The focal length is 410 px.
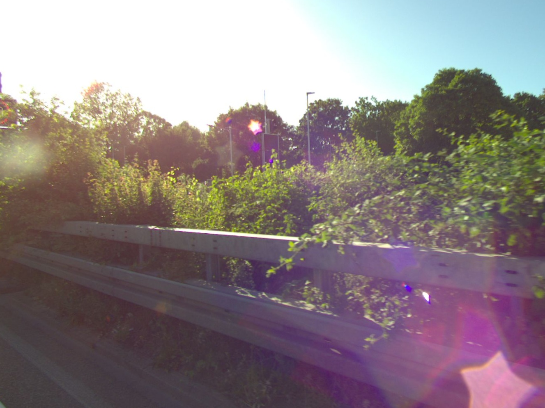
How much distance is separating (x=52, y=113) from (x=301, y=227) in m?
6.01

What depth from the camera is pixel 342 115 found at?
7145 centimetres

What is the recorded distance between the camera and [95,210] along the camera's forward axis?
548 centimetres

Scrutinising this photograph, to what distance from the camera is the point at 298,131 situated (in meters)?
74.8

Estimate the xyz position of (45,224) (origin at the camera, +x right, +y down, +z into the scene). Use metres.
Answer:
(-3.16, 0.28, 6.04)

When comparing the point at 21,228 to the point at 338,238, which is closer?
the point at 338,238

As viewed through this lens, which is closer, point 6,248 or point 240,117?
point 6,248

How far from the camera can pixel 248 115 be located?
70.1 metres

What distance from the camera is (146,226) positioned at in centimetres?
507

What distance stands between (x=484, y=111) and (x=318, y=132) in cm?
3363

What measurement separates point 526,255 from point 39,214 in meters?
7.02

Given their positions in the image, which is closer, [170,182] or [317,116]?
[170,182]

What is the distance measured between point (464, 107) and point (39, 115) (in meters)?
39.0

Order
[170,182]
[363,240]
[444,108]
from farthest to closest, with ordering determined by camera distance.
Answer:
1. [444,108]
2. [170,182]
3. [363,240]

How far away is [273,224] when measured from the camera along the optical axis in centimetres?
491

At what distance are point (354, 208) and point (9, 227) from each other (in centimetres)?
608

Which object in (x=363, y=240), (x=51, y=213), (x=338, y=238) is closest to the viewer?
(x=363, y=240)

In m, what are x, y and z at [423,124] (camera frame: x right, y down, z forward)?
(15.35, -7.81, 40.31)

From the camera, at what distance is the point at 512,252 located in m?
2.02

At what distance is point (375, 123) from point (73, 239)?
5506 centimetres

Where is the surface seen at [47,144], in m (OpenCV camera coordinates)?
(-3.83, -1.00, 7.36)

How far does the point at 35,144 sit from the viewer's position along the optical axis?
25.5 feet

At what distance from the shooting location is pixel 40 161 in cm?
718
